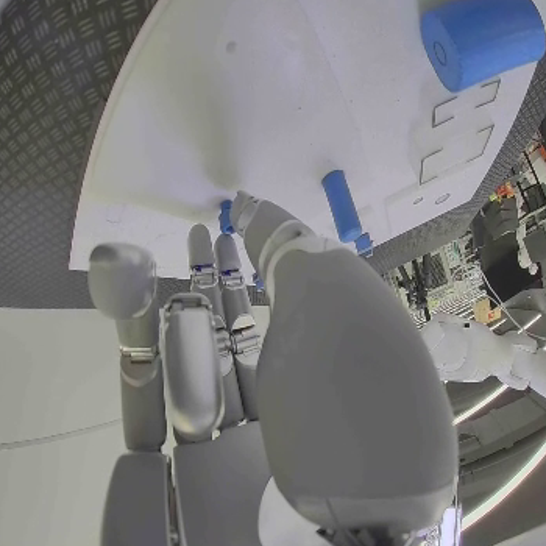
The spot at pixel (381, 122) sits 11.5 centimeters from the camera.
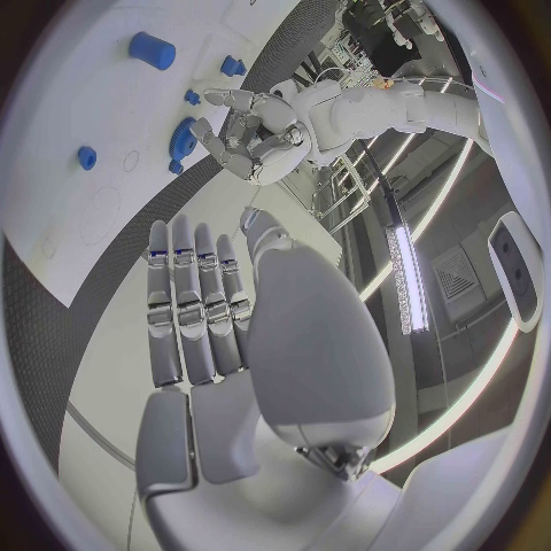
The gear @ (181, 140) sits 18.2 centimeters from the camera.
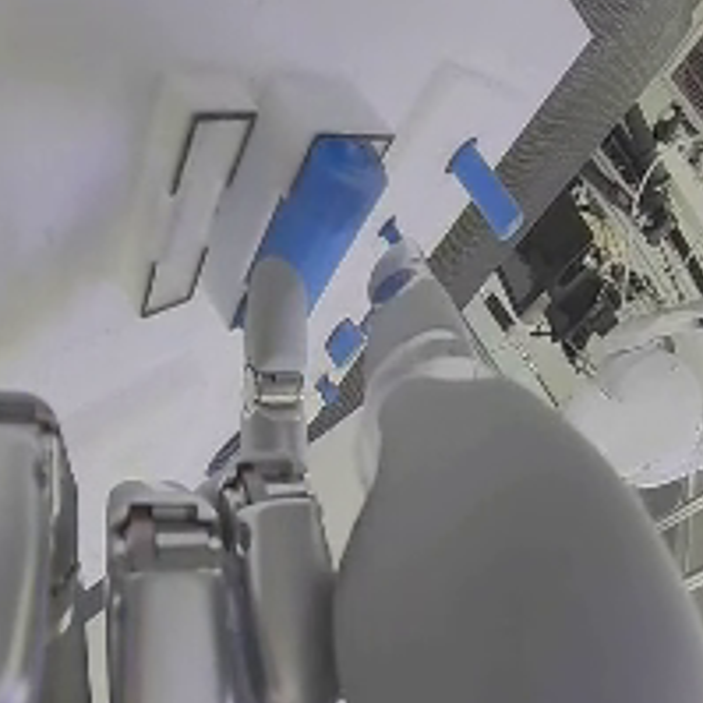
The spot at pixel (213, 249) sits 13.5 centimeters from the camera.
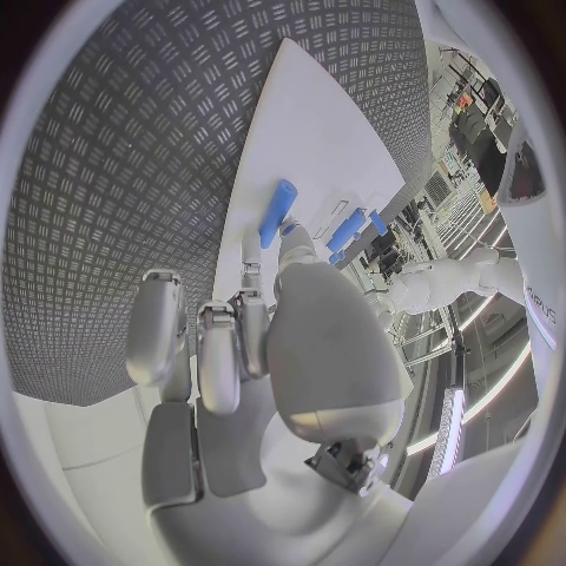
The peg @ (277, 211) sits 10.8 centimeters from the camera.
